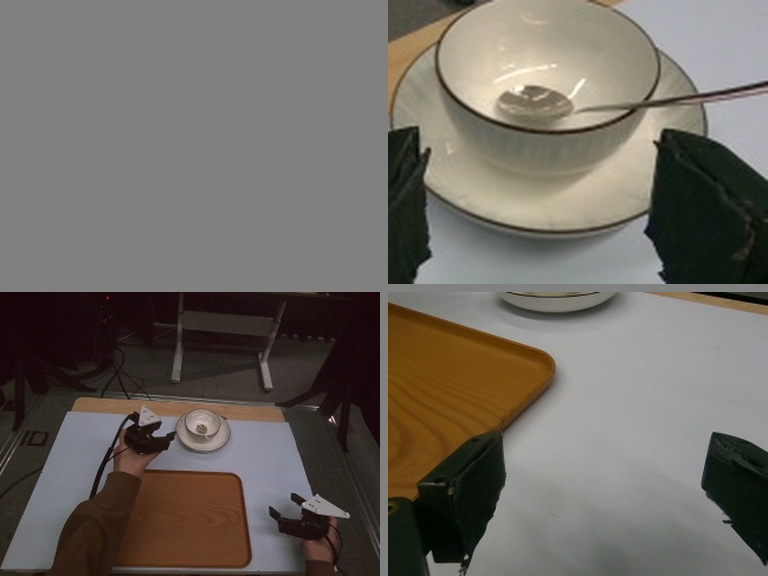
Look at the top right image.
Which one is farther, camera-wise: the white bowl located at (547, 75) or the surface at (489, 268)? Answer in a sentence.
The white bowl located at (547, 75) is the farther one.
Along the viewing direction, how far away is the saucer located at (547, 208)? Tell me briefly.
Roughly 27.7 centimeters.
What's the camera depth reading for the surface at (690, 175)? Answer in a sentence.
The camera is 9.6 centimeters from the surface at (690, 175).
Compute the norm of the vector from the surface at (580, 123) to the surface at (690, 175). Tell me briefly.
Around 19.8 centimeters, point to point.
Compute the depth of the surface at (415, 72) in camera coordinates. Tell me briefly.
Estimated at 31.0 centimeters.
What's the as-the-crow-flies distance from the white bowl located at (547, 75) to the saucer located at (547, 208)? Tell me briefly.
8.6 centimeters or so.
